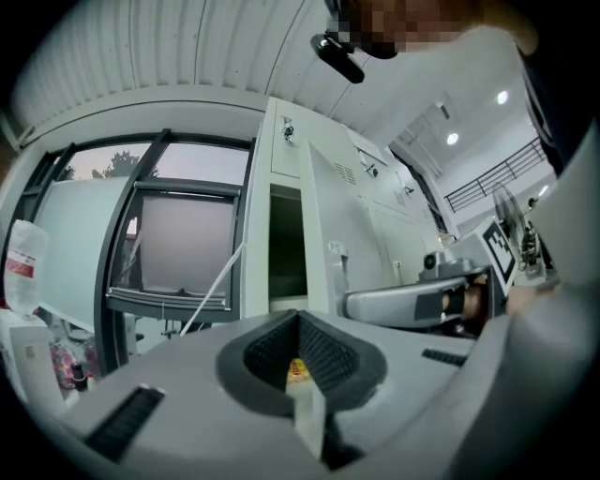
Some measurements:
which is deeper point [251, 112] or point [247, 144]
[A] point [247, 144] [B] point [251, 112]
[A]

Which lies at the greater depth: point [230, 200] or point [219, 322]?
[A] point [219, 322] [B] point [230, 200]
[B]

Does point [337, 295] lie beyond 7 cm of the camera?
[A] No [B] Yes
[B]

